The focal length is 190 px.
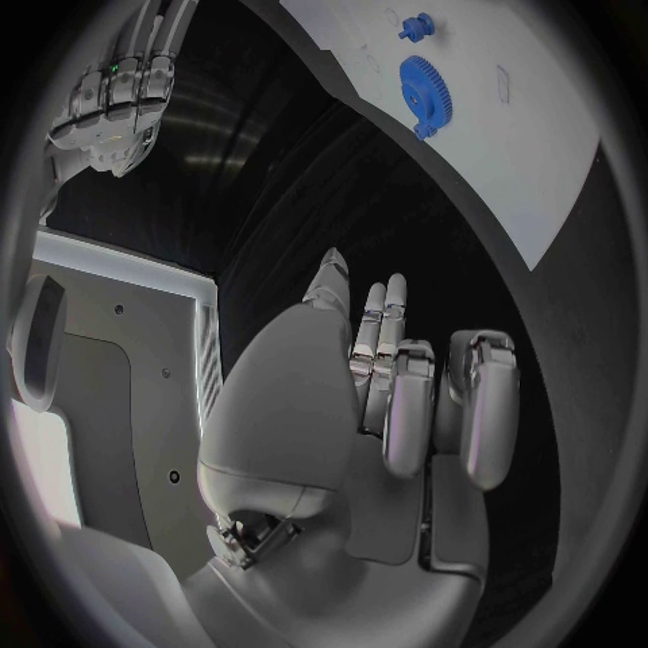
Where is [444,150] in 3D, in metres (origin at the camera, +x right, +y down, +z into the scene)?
(0.132, -0.153, 0.139)

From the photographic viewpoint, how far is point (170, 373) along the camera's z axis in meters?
1.104

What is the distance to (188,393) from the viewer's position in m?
1.140

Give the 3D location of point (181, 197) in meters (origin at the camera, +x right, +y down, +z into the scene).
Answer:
(-1.180, -0.823, 1.073)

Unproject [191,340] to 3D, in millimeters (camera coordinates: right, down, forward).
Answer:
(-1152, 122, 1297)

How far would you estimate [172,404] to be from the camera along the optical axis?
40.64 inches

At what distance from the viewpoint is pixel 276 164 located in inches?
44.14

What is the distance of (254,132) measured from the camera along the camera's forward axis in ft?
3.011

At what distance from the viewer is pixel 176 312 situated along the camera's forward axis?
129.9cm

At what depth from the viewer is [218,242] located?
150.3cm

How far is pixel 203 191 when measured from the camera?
110.5cm

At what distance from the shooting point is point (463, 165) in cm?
12.4
